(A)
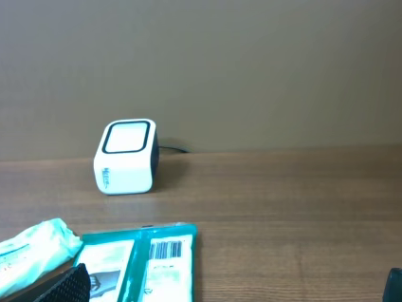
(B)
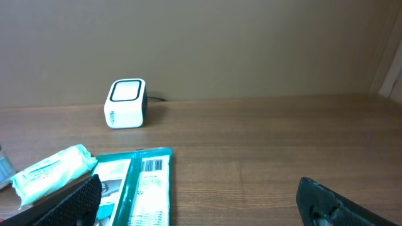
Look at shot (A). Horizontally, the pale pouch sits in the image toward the left.
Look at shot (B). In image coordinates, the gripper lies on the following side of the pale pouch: right.
